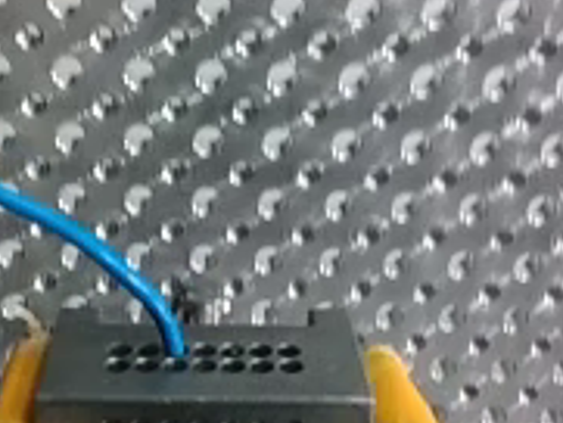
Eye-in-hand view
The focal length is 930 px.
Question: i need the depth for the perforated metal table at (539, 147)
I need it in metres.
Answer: I'd estimate 0.278 m.

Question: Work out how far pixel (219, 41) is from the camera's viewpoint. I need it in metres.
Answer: About 0.256 m.

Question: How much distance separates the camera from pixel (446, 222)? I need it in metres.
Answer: That's 0.288 m.

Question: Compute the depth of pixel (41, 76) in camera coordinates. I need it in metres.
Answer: Approximately 0.256 m.

